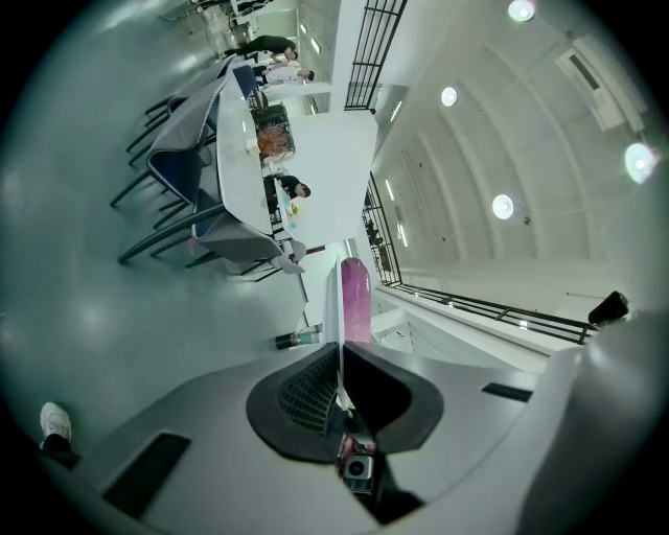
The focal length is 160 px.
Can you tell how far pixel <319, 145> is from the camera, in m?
3.656 m from the camera.
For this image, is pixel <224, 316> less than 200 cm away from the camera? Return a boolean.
True
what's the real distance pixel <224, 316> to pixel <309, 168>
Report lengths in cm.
It's about 379.0 cm.
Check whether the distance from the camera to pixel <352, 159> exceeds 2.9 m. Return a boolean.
True
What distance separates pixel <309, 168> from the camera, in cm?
Pixel <309, 168> sits about 365.4 cm away.
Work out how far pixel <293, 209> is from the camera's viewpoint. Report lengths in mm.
About 2232 mm.
